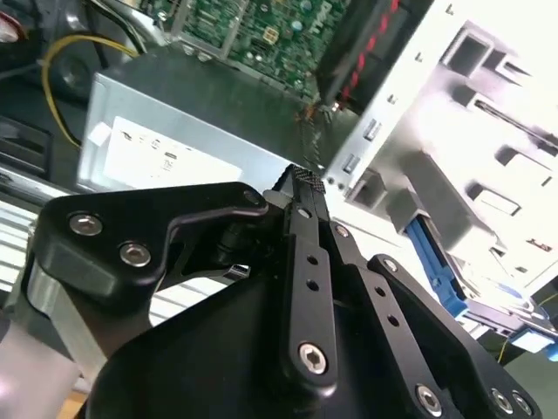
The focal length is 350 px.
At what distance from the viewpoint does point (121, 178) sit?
0.22 m

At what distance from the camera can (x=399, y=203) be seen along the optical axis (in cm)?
39.0

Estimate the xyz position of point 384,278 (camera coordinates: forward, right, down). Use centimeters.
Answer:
(11.0, 3.4, 2.2)

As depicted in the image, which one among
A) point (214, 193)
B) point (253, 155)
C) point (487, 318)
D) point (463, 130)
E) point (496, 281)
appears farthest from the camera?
point (463, 130)

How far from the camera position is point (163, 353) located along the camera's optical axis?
0.197 feet

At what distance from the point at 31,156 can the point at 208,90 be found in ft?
0.40

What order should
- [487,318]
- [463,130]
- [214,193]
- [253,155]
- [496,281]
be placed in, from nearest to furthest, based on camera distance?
[214,193] < [253,155] < [487,318] < [496,281] < [463,130]

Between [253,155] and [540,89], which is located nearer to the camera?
[253,155]

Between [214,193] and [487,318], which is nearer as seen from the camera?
[214,193]

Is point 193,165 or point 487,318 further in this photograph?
point 487,318

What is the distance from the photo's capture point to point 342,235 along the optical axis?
0.12 metres

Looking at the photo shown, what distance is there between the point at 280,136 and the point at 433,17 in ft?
0.37

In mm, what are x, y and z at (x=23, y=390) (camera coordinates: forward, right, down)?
(370, -274, 198)

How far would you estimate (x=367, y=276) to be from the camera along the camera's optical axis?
98 millimetres

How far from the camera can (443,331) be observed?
0.10 m

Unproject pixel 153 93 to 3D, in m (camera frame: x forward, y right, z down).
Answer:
(0.197, -0.071, -0.065)

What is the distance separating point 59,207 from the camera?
0.239 feet

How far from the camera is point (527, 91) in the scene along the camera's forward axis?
0.33m

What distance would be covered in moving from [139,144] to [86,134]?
32 millimetres

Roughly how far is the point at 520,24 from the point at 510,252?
27.2cm

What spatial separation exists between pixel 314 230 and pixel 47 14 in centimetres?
33.1

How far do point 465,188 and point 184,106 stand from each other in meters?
0.32

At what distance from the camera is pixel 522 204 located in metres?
0.39
